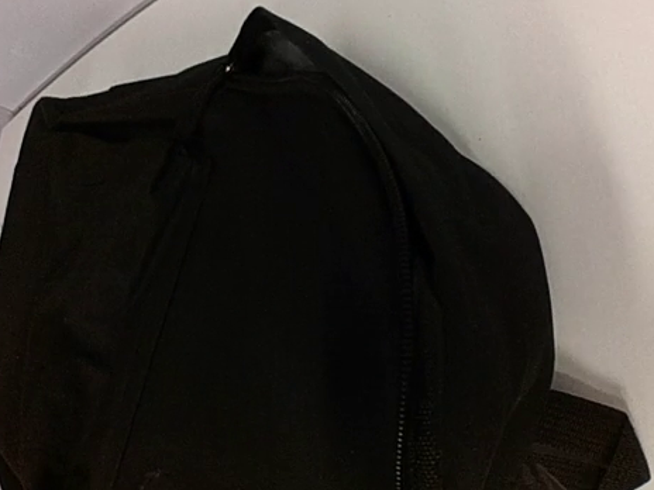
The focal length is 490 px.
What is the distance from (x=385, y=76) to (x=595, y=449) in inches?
9.62

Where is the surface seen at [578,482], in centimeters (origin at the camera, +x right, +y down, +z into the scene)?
(11.4, 10.9, 18.3)

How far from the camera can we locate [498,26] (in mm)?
261

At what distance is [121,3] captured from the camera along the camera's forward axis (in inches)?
21.18

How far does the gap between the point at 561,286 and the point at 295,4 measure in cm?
29.1

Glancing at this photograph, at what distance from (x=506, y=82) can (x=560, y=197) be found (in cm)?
7.6

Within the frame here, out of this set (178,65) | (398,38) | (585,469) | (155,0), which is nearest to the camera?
(585,469)

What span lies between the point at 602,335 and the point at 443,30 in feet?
0.67

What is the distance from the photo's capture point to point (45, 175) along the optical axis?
12.55 inches

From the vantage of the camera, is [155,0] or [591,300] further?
[155,0]

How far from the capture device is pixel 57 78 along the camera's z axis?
0.62 metres

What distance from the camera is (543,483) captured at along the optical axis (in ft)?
0.24

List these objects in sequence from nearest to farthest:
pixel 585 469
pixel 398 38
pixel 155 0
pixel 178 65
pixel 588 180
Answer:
pixel 585 469 < pixel 588 180 < pixel 398 38 < pixel 178 65 < pixel 155 0

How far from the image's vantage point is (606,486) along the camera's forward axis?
0.580ft

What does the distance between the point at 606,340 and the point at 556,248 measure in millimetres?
52

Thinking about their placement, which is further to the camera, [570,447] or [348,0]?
[348,0]

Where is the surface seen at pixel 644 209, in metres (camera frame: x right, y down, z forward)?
(0.153, -0.018, 0.200)

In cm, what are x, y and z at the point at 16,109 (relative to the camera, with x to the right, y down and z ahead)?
(-55.7, -24.2, 72.6)

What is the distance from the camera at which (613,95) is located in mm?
218

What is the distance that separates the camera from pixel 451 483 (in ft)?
0.45

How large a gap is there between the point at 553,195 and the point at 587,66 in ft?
0.26

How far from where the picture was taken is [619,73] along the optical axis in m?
0.22

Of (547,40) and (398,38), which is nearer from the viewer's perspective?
(547,40)
